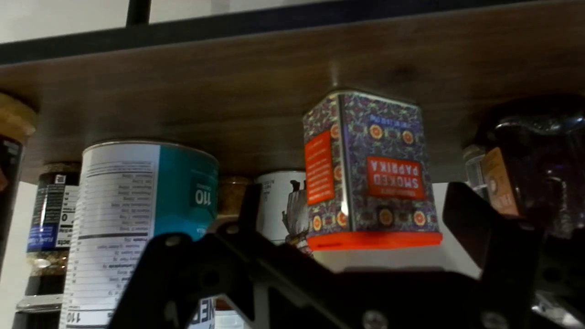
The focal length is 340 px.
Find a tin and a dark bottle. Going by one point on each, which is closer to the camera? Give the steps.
Tin: pixel (370, 200), depth ≈ 15.6 cm
Dark bottle: pixel (531, 133), depth ≈ 18.6 cm
Compare the depths: 15.6 < 18.6
Closer to the camera: tin
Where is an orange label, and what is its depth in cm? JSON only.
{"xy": [395, 179], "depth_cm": 16.6}
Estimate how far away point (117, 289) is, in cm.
19.9
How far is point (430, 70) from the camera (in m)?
0.16
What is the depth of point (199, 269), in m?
0.11
